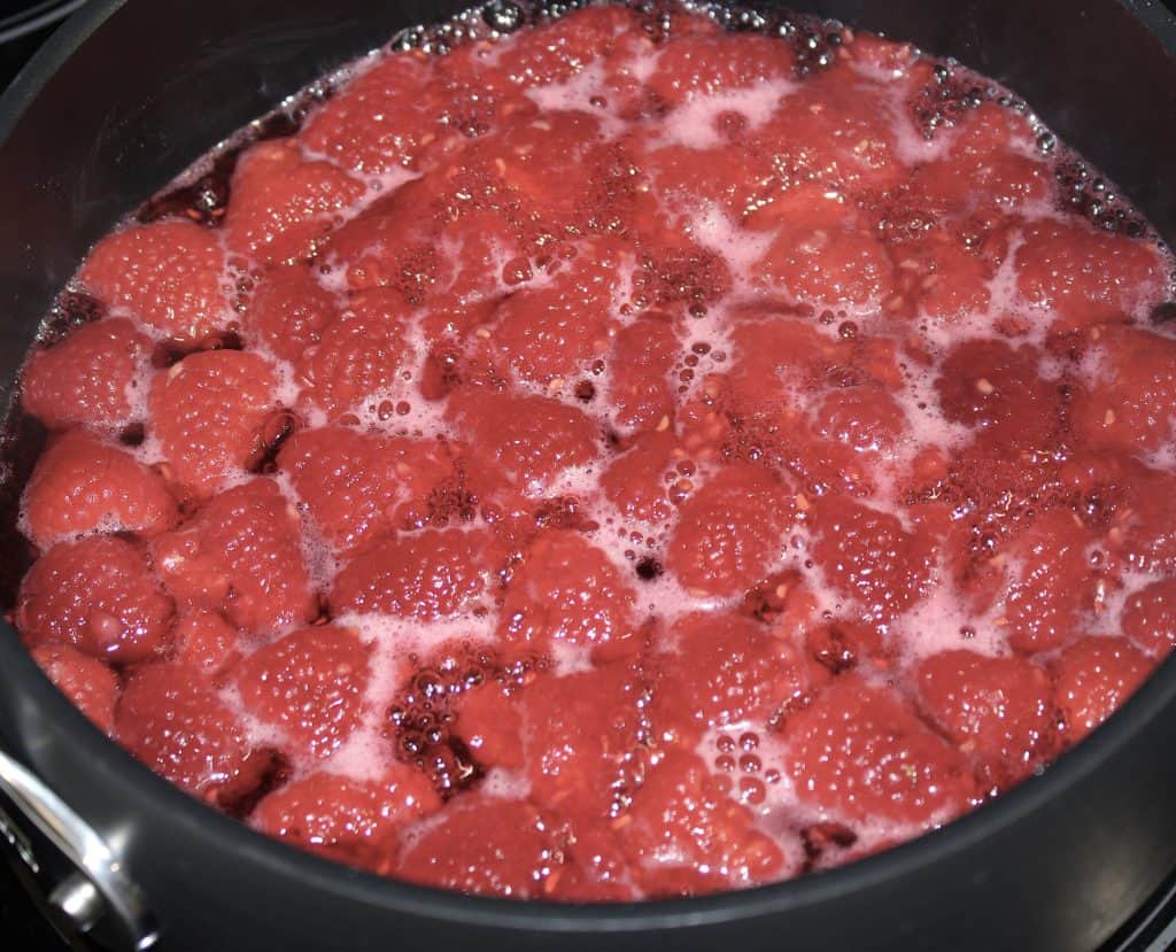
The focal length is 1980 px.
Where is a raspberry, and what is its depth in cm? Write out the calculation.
Pixel: (873, 759)
Edges: (786, 719), (969, 804)
Size in pixels = √((969 − 786)² + (804 − 719)²) = 202 px
Physical size ≈ 2.6 cm
Distance from the camera = focal length × physical size / size in pixels = 1980 × 2.6 / 202 = 25.5 cm
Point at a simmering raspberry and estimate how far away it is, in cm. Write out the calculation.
Pixel: (93, 493)
Edges: (25, 489), (170, 496)
Size in pixels = √((170 − 25)² + (496 − 489)²) = 145 px
Physical size ≈ 2.0 cm
Distance from the camera = focal length × physical size / size in pixels = 1980 × 2.0 / 145 = 27.3 cm
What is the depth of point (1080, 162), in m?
0.311
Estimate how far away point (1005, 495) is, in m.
0.279
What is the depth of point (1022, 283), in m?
0.297
